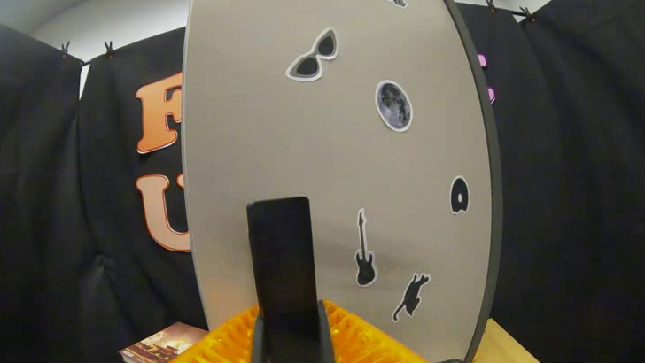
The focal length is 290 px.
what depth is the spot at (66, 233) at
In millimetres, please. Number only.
696
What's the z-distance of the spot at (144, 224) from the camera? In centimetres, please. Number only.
84.5
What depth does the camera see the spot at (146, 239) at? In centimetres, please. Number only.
84.7
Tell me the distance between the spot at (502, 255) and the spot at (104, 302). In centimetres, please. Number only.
138.1
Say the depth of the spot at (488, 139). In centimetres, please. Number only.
32.3
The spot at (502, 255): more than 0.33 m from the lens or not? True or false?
True
